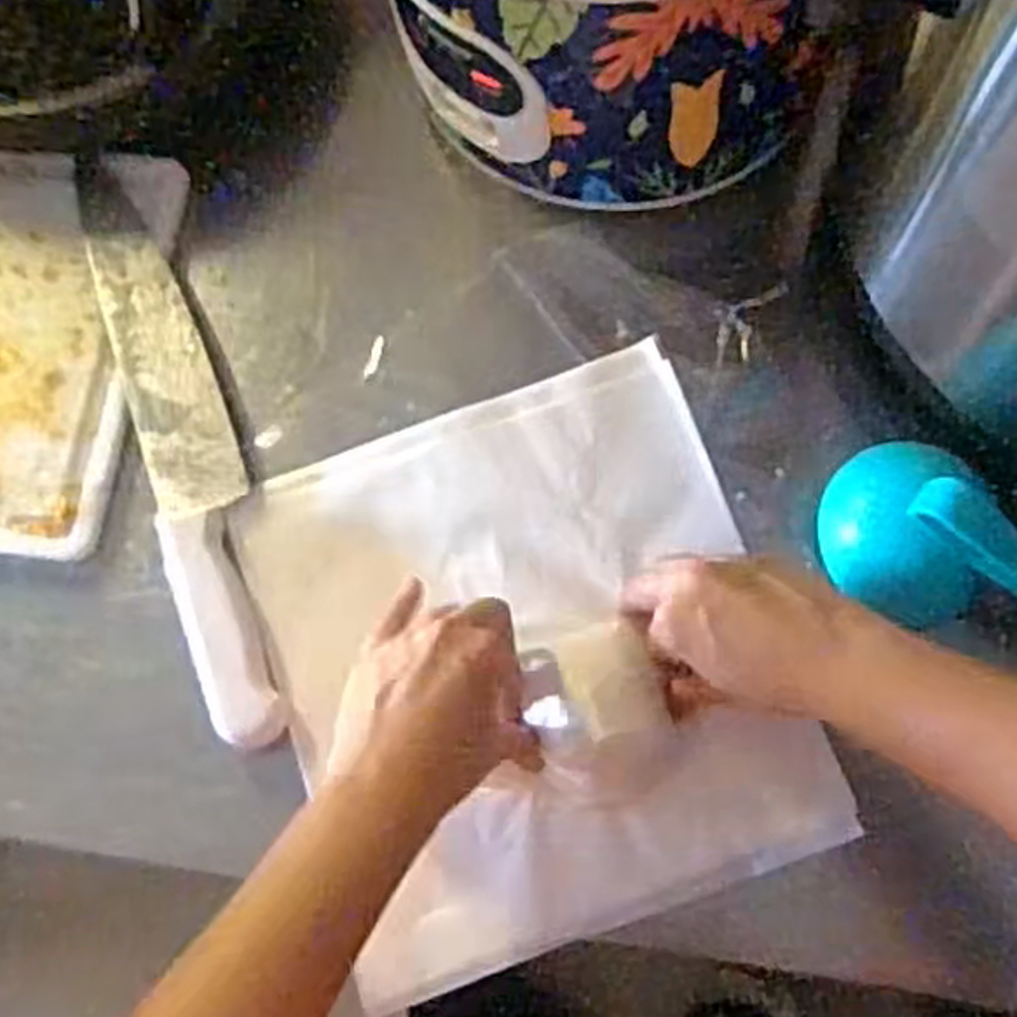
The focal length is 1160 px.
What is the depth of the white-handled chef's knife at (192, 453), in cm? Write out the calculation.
Edge pixels: (117, 170), (264, 751)
Physical span across the view ≈ 32.4 cm
Apparent span = √((264 − 117)² + (751 − 170)²) = 599 px
Distance = focal length × physical span / apparent span = 1160 × 32.4 / 599 = 62.7 cm
